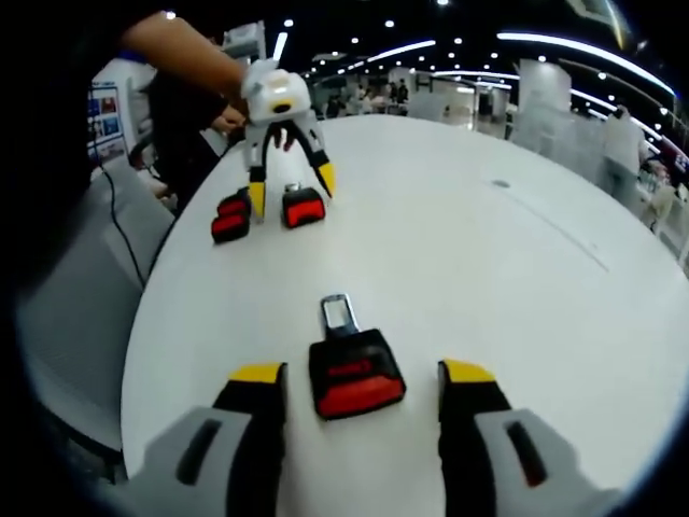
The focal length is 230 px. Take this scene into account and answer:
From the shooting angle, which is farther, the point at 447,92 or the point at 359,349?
the point at 447,92

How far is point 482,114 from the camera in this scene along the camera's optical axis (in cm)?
389.4

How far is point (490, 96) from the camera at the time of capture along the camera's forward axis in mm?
3478

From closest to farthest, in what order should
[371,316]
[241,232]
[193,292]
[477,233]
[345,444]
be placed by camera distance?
[345,444] < [371,316] < [193,292] < [477,233] < [241,232]

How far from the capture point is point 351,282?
0.20 metres

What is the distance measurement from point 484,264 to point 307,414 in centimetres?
20.0

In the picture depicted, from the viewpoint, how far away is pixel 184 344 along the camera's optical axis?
0.15 meters

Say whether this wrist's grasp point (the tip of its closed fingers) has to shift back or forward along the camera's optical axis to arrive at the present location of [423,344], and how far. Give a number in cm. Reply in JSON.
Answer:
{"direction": "forward", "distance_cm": 2.0}

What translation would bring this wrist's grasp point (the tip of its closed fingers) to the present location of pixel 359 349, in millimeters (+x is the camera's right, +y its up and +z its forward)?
(-1, 19, -18)

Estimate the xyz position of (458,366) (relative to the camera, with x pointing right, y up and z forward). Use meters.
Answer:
(0.049, -0.048, 0.091)

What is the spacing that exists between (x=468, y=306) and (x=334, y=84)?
6.40 meters

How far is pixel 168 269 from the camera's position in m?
0.24

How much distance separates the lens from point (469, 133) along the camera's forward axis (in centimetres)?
83.5

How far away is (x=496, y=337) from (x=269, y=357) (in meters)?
0.17

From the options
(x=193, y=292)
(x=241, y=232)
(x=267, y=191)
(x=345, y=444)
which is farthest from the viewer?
(x=267, y=191)

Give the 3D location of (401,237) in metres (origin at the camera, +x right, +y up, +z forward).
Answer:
(0.051, 0.028, 0.238)

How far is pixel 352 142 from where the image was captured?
63.9 centimetres

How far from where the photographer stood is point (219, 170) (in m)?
0.62

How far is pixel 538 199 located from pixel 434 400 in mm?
406

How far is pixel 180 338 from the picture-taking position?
0.510 feet

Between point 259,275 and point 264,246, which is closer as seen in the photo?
point 259,275

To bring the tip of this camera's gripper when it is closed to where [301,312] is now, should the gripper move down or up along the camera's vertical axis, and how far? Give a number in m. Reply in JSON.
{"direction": "up", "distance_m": 0.023}

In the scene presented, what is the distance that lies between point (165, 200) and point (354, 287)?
1951 millimetres

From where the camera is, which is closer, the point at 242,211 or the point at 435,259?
the point at 435,259

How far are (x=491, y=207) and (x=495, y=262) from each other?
13.2cm

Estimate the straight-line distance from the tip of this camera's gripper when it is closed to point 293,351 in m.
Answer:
0.05

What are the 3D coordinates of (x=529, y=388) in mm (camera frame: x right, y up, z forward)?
(121, -86, 103)
